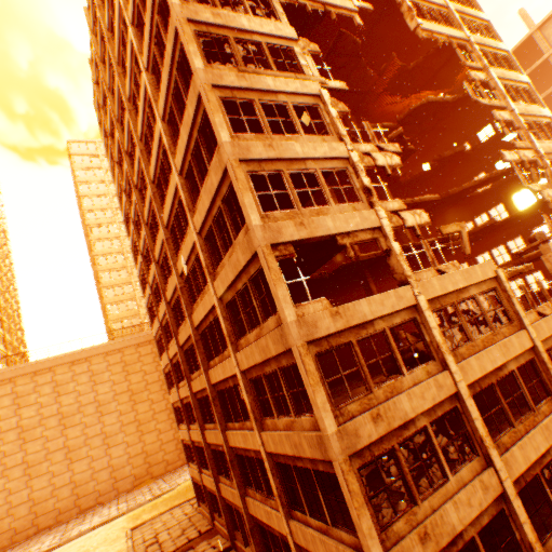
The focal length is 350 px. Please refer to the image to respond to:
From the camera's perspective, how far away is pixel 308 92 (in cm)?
1352

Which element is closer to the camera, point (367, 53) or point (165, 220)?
point (165, 220)

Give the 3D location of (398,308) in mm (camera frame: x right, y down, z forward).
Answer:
(4018, 1057, 11165)

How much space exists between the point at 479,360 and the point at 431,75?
22495 mm

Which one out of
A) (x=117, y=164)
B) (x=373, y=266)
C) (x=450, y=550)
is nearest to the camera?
(x=450, y=550)

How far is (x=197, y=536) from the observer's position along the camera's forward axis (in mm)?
23614

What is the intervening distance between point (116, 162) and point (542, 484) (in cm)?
3508

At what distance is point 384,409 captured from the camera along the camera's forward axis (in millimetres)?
9569

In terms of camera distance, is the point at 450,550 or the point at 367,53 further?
the point at 367,53

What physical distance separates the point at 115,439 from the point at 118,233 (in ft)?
116

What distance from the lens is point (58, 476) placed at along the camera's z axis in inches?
1632

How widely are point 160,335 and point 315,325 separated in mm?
23280

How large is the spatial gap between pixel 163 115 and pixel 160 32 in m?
3.64

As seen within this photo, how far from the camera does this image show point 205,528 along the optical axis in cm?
2417

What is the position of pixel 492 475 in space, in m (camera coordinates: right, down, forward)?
(6.49, 5.99, 10.15)

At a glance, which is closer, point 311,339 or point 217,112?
point 311,339

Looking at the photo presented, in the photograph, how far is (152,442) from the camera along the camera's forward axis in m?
46.2

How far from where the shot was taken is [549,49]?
3267cm

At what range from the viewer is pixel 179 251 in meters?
18.6

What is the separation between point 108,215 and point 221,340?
192 ft

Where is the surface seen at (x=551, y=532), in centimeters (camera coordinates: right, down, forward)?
(857, 794, 1045)

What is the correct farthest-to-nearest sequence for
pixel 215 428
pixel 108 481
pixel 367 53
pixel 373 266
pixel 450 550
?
1. pixel 108 481
2. pixel 367 53
3. pixel 373 266
4. pixel 215 428
5. pixel 450 550
